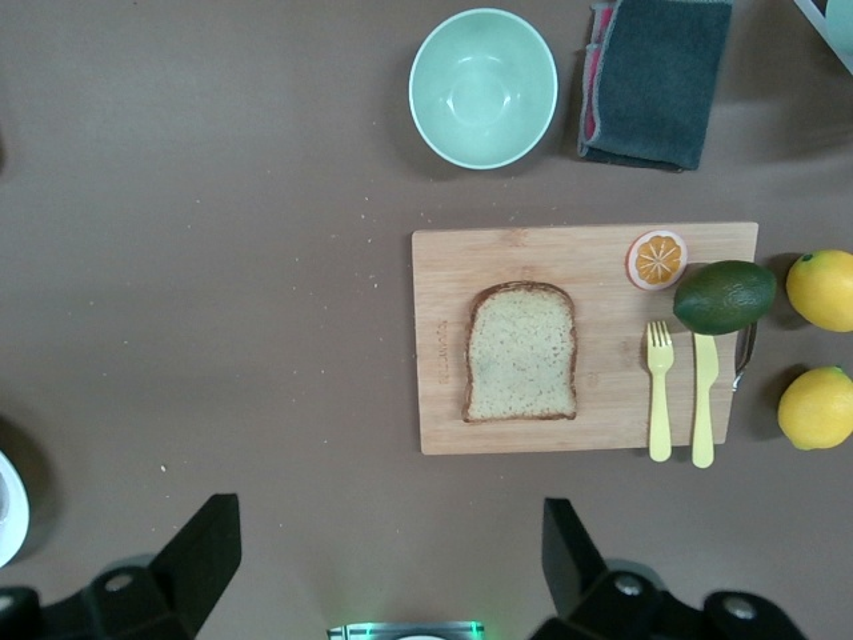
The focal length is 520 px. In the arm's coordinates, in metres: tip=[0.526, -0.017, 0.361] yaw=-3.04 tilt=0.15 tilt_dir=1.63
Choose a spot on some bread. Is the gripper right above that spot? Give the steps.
Bread: at (523, 336)
Where the gripper would land: (417, 287)
Gap right in the picture ≈ 0.104 m
Gap up in the picture ≈ -0.048 m
Picture right, in the arm's axes = (cos(yaw), sin(yaw)) = (cos(-3.04), sin(-3.04)) = (-0.995, -0.101)
Picture up, in the arm's axes = (-sin(yaw), cos(yaw)) = (0.101, -0.995)
Move = gap right × picture right + gap up × picture up = 0.104 × (-0.995, -0.101) + (-0.048) × (0.101, -0.995) = (-0.108, 0.037) m
Target = tip + move = (0.526, -0.017) + (-0.108, 0.037) = (0.418, 0.020) m
Distance to move = √((-0.108)² + 0.037²) = 0.114 m
Lined up (within 0.02 m)? 0.114 ≥ 0.02, so no
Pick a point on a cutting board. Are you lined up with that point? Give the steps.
Cutting board: at (579, 259)
Where the gripper would land: (417, 287)
Gap right in the picture ≈ 0.155 m
Gap up in the picture ≈ 0.026 m
Picture right, in the arm's axes = (cos(yaw), sin(yaw)) = (cos(-3.04), sin(-3.04)) = (-0.995, -0.101)
Picture up, in the arm's axes = (-sin(yaw), cos(yaw)) = (0.101, -0.995)
Move = gap right × picture right + gap up × picture up = 0.155 × (-0.995, -0.101) + 0.026 × (0.101, -0.995) = (-0.152, -0.042) m
Target = tip + move = (0.526, -0.017) + (-0.152, -0.042) = (0.374, -0.059) m
Distance to move = √((-0.152)² + (-0.042)²) = 0.158 m
Lined up (within 0.02 m)? 0.158 ≥ 0.02, so no
